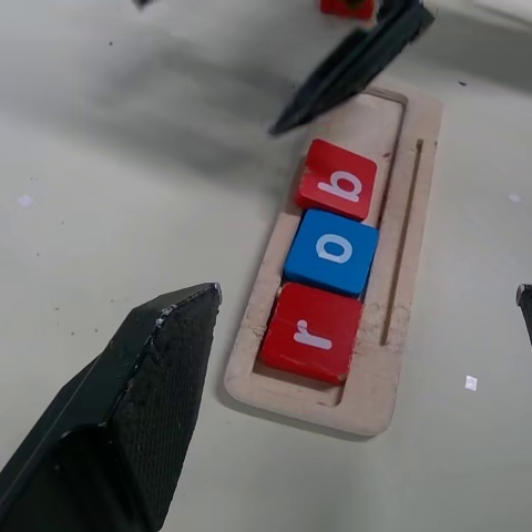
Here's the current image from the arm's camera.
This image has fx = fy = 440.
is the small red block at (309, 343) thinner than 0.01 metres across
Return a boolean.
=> False
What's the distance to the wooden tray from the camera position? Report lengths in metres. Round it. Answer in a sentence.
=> The wooden tray has a depth from the camera of 0.21 metres.
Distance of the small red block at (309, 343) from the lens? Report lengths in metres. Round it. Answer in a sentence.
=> From the lens, the small red block at (309, 343) is about 0.15 metres away.
